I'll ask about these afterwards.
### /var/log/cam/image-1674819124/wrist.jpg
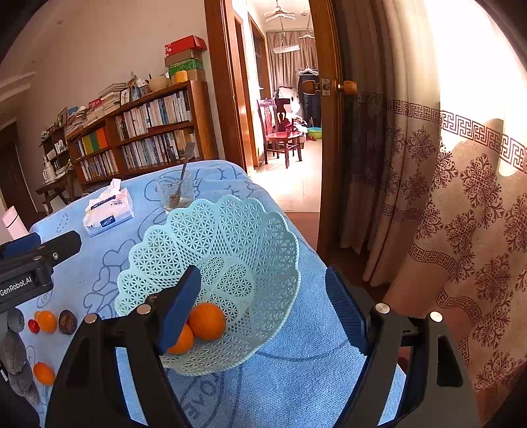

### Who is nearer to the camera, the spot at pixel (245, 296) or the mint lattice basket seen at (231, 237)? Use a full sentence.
Depth-wise, of the spot at pixel (245, 296) and the mint lattice basket seen at (231, 237), the nearer is the spot at pixel (245, 296).

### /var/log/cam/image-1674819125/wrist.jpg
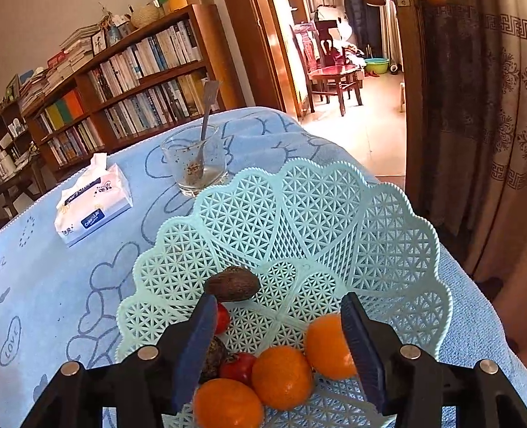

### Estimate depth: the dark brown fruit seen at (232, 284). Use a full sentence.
The z-distance from the camera to the dark brown fruit seen at (232, 284) is 7.5 inches.

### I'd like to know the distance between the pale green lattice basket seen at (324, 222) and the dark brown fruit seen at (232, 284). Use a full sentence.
As the crow flies, the pale green lattice basket seen at (324, 222) to the dark brown fruit seen at (232, 284) is 3.3 inches.

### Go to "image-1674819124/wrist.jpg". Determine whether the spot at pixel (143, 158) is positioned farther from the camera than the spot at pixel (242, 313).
Yep.

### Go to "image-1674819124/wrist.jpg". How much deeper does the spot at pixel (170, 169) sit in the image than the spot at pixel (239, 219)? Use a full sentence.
With the spot at pixel (239, 219) set to zero depth, the spot at pixel (170, 169) sits at 10.6 inches.

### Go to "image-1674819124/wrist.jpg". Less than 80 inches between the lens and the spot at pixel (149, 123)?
Yep.

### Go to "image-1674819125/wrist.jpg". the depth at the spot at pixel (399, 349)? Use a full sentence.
The spot at pixel (399, 349) is at a depth of 2.8 inches.

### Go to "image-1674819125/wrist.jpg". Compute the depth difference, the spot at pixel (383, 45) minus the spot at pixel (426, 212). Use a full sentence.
The depth of the spot at pixel (383, 45) exceeds that of the spot at pixel (426, 212) by 98.0 inches.

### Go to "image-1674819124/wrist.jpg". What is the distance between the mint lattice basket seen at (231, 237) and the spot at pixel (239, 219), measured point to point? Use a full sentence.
The real-world distance between the mint lattice basket seen at (231, 237) and the spot at pixel (239, 219) is approximately 1.1 inches.

